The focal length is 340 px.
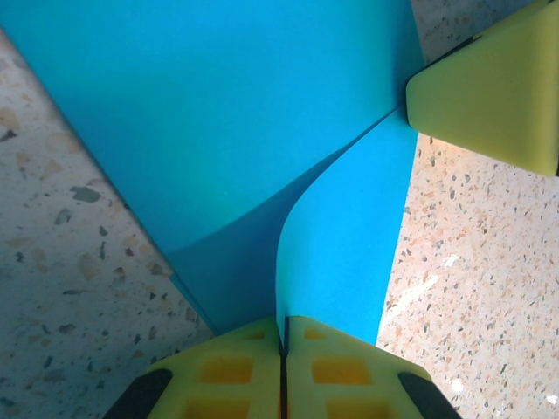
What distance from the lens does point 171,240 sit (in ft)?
0.252

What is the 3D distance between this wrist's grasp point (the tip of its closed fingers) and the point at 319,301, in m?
0.013

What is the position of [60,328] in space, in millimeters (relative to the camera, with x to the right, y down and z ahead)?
(-45, 24, 69)

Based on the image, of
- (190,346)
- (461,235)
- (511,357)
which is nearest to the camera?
(190,346)

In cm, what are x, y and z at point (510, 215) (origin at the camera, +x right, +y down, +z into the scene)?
(9.8, 0.3, 14.3)

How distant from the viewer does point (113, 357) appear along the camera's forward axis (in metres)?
0.074

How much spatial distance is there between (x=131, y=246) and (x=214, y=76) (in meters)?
0.042

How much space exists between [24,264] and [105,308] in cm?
1.8

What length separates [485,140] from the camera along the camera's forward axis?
0.266 feet

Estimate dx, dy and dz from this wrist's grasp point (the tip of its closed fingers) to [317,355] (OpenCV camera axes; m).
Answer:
(0.006, -0.005, -0.025)

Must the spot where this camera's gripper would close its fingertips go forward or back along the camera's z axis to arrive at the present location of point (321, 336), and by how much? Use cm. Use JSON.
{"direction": "back", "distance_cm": 1.7}

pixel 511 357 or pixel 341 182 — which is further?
pixel 511 357

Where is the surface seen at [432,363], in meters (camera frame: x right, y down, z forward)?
(0.059, 0.060, 0.130)

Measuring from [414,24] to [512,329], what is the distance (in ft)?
0.462

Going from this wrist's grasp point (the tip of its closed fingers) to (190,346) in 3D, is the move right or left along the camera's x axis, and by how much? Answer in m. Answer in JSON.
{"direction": "left", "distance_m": 0.023}

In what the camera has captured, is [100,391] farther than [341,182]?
No

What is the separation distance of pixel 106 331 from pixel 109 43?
0.196 feet

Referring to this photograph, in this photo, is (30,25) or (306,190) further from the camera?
(306,190)

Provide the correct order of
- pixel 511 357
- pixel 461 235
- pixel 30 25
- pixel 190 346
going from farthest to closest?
1. pixel 511 357
2. pixel 461 235
3. pixel 190 346
4. pixel 30 25

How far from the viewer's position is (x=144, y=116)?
7.1 cm

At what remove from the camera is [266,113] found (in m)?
0.084

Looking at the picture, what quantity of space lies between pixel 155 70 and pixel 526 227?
0.162 meters

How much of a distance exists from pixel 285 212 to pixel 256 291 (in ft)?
0.072

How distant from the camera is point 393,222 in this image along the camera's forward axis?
10.9cm

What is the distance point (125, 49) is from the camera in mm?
68

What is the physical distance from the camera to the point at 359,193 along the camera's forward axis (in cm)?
10.0

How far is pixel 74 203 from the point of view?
0.067 m
